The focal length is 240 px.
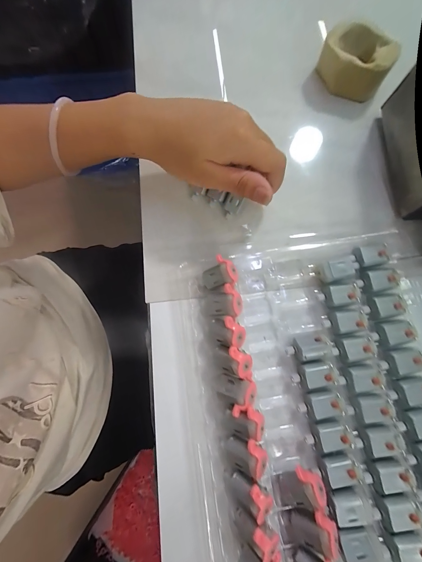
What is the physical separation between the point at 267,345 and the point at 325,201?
0.498ft

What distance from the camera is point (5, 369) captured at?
0.681 feet

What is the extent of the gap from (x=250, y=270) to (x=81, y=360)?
254 millimetres

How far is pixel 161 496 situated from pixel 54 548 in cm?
95.0

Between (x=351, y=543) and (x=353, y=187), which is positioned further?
(x=353, y=187)

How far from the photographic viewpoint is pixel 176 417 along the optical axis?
206 mm

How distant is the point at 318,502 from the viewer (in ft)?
0.55

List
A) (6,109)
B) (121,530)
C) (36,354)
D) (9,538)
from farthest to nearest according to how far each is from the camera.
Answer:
(121,530)
(9,538)
(36,354)
(6,109)

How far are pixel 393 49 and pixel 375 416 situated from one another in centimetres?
33.8

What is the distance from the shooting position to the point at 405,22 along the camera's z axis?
34.0 cm

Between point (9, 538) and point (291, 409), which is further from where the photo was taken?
point (9, 538)

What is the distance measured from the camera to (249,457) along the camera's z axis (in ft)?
0.57

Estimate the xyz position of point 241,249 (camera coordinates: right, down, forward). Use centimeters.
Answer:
(2.9, -3.2, 22.7)

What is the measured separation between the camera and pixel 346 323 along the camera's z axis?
201 millimetres

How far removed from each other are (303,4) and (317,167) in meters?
0.23

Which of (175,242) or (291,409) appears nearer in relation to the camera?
(291,409)

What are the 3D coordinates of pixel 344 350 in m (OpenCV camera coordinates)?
(0.107, 0.055, 0.198)

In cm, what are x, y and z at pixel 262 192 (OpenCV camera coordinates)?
(3.8, -6.8, 17.6)

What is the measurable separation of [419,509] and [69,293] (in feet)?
1.36

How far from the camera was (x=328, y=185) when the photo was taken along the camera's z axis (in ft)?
0.78

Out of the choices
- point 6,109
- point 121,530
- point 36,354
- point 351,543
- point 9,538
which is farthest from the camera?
point 121,530

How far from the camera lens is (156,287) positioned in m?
0.22

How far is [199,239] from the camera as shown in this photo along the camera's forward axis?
0.23 metres
